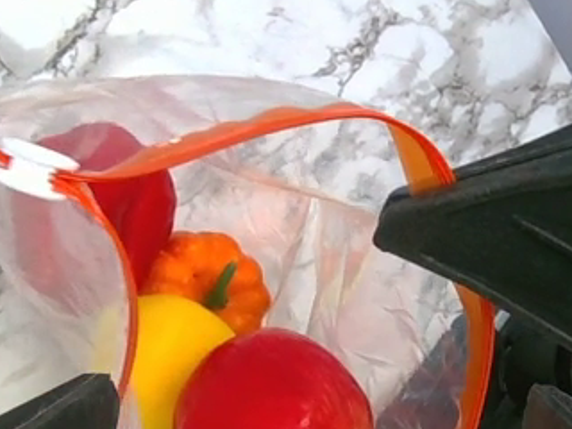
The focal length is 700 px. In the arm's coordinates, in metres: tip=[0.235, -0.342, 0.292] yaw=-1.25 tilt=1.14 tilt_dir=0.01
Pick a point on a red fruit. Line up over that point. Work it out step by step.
Red fruit: pixel (272, 413)
Going straight down, the gripper lands at: (50, 424)
Gap right in the picture: about 0.045 m
Gap up in the picture: about 0.002 m
Picture right, in the arm's axes = (cos(yaw), sin(yaw)) = (cos(-1.25), sin(-1.25)) = (0.315, -0.949)
Picture up, in the arm's axes = (-sin(yaw), cos(yaw)) = (0.949, 0.315)
Move = gap right * picture right + gap up * picture up = 0.045 * (0.315, -0.949) + 0.002 * (0.949, 0.315) = (0.016, -0.042) m
New position = tip + move = (0.235, -0.342) + (0.016, -0.042) = (0.251, -0.384) m
Distance to move = sqrt(0.016^2 + (-0.042)^2) = 0.045 m
Lined up to begin with (within 0.02 m)? 0.045 >= 0.02, so no
